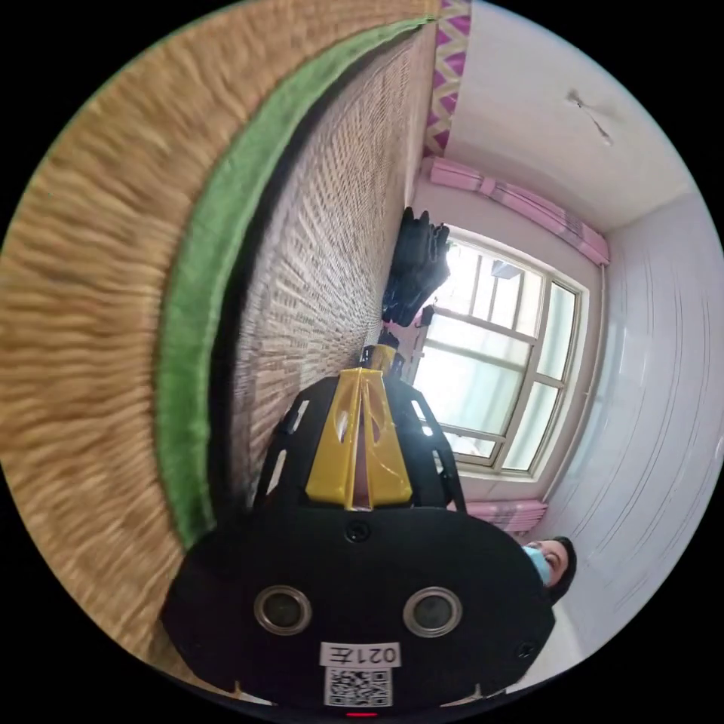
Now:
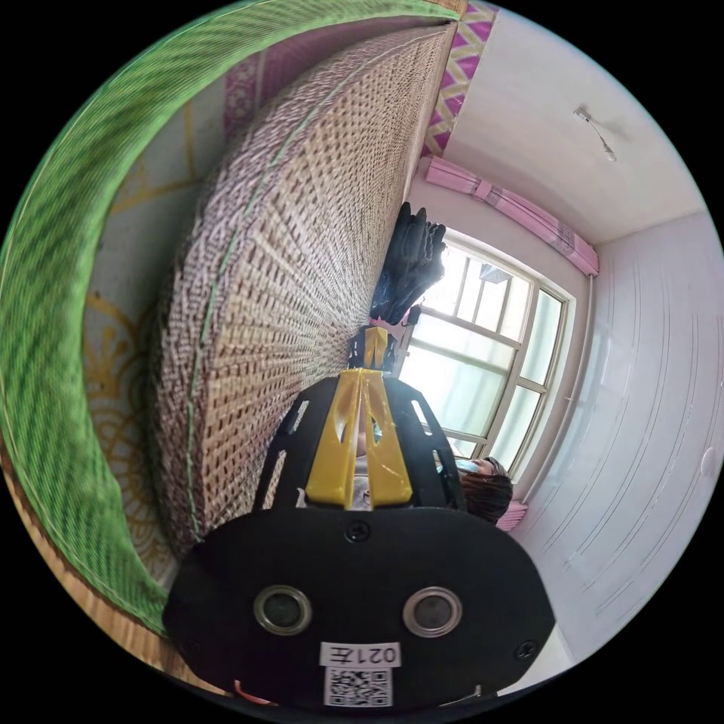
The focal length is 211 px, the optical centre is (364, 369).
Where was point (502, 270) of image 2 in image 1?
[513, 265]
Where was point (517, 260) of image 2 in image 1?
[527, 254]
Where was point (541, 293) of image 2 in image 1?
[553, 286]
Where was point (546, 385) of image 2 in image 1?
[564, 379]
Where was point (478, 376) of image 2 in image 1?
[496, 374]
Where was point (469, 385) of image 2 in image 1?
[487, 384]
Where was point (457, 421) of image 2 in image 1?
[476, 421]
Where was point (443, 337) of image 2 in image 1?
[458, 337]
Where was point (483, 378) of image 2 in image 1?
[501, 375]
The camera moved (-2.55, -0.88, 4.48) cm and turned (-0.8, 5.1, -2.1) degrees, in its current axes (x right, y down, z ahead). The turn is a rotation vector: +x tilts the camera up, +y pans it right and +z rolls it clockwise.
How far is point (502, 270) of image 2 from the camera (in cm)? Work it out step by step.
Match in image 1: (513, 265)
Lens distortion: too large to triangulate
Depth by eye ~ 201.6 cm
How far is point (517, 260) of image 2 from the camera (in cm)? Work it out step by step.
Match in image 1: (527, 254)
Lens distortion: too large to triangulate
Depth by eye ~ 183.5 cm
